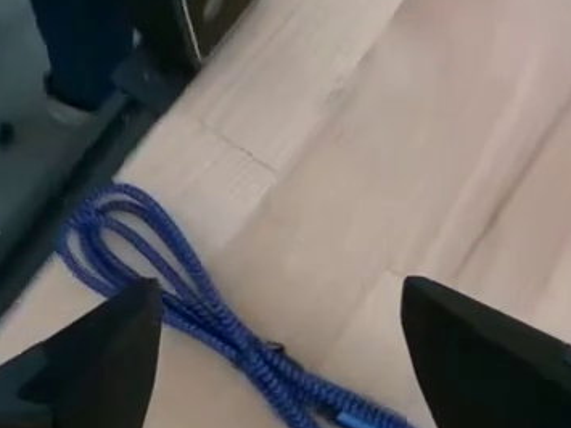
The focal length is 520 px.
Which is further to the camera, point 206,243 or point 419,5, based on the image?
point 419,5

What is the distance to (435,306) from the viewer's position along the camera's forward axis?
3.67 inches

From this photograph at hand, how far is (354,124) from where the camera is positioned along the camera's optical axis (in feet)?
0.61

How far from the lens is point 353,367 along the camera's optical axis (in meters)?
0.17

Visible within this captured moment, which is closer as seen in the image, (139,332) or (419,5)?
(139,332)

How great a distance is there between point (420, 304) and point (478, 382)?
2.0 cm

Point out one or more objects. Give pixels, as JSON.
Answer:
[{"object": "blue-purple USB-C cable", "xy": [211, 317]}]

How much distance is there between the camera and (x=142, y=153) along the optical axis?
0.18 m

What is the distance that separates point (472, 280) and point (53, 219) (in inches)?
5.55

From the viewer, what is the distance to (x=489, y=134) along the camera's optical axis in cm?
18.9

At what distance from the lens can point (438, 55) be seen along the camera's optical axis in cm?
19.3

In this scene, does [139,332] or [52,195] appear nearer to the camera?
[139,332]

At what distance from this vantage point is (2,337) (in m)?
0.16

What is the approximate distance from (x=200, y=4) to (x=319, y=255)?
0.09 m

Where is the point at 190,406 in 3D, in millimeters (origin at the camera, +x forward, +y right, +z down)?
(163, -30, 61)

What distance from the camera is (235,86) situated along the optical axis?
184 millimetres

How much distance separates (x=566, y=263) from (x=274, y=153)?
0.10m

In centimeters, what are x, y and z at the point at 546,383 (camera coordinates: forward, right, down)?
(6.8, 3.2, 2.1)
